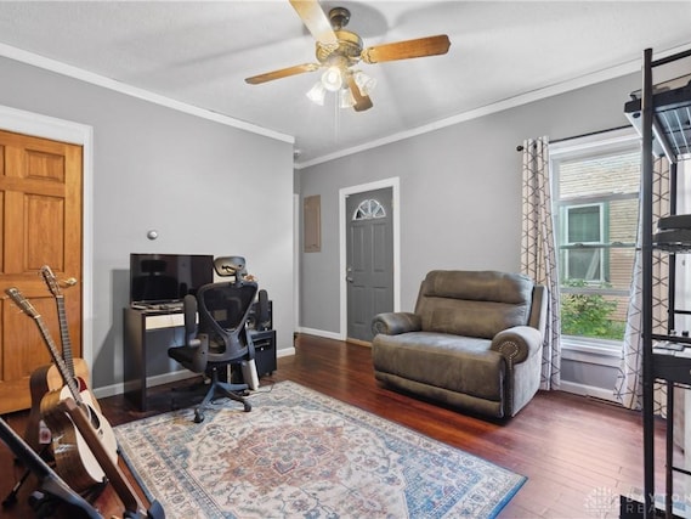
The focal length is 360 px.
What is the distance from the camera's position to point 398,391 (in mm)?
3103

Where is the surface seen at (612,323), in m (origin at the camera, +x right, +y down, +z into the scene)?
(2.27, 0.55, 3.15)

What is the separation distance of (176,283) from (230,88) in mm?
1851

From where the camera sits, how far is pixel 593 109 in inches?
124

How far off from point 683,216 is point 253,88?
10.5 ft

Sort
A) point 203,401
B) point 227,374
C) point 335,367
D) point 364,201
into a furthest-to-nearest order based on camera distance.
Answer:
point 364,201
point 335,367
point 227,374
point 203,401

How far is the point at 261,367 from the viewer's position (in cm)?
343

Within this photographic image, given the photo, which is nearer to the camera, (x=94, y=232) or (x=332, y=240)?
(x=94, y=232)

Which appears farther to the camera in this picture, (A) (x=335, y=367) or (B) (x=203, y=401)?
(A) (x=335, y=367)

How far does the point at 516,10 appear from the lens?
2.31 metres

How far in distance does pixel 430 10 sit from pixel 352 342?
152 inches

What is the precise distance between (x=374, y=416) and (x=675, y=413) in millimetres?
2020

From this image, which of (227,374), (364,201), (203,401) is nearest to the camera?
(203,401)

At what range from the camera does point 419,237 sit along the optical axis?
14.2 ft

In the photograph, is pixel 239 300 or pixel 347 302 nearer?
pixel 239 300

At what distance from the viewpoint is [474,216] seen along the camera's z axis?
12.7ft

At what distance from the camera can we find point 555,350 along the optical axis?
3.20 meters

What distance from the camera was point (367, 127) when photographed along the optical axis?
13.9 ft

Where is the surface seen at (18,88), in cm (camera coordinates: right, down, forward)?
(-244, -128, 256)

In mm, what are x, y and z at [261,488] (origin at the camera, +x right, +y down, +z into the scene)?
(-420, 1137, 1766)

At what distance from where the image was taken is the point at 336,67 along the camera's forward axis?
2.24m

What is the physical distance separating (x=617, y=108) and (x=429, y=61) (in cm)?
160

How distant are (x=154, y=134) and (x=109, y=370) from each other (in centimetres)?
217
